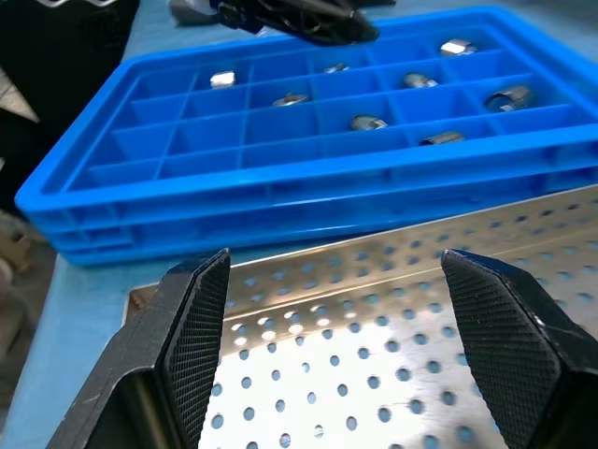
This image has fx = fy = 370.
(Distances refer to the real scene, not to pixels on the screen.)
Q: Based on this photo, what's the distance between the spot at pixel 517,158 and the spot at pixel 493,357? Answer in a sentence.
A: A string stretched from the spot at pixel 517,158 to the spot at pixel 493,357 would measure 15.1 centimeters.
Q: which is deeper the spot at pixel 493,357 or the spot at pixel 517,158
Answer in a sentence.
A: Of the spot at pixel 493,357 and the spot at pixel 517,158, the one sitting further away is the spot at pixel 517,158.
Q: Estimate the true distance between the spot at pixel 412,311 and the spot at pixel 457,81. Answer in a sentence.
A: The spot at pixel 412,311 and the spot at pixel 457,81 sit about 19.5 centimeters from each other.
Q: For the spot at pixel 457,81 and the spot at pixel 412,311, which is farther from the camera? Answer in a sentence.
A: Of the spot at pixel 457,81 and the spot at pixel 412,311, the one sitting further away is the spot at pixel 457,81.
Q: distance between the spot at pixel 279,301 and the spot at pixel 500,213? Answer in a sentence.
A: The straight-line distance between the spot at pixel 279,301 and the spot at pixel 500,213 is 12.7 centimeters.
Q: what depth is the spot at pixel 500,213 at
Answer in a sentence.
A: The distance from the camera to the spot at pixel 500,213 is 19.3 centimeters.
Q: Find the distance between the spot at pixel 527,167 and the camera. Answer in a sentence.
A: In this image, the depth of the spot at pixel 527,167 is roughly 19.4 centimeters.
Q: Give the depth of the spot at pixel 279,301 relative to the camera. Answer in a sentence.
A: Measured from the camera, the spot at pixel 279,301 is 20.3 centimeters away.
